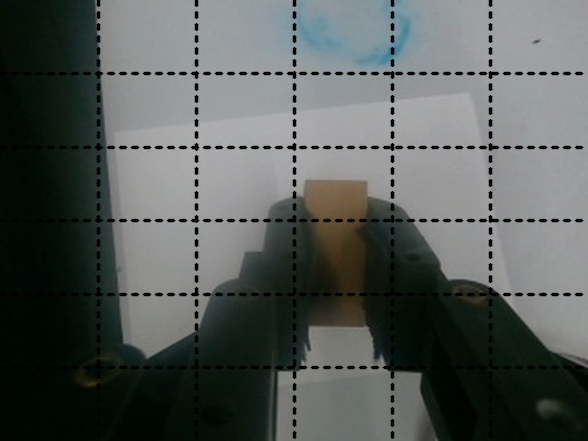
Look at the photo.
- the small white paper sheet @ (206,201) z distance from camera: 0.153 metres
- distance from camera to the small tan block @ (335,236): 0.103 metres
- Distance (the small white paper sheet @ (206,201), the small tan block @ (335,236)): 0.068 metres
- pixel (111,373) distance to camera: 0.060 metres
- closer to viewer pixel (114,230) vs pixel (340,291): Pixel (340,291)
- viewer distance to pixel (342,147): 0.158 metres
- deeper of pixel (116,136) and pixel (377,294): Pixel (116,136)
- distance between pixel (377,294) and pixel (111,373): 0.054 metres
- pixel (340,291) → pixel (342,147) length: 0.074 metres
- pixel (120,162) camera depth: 0.154 metres
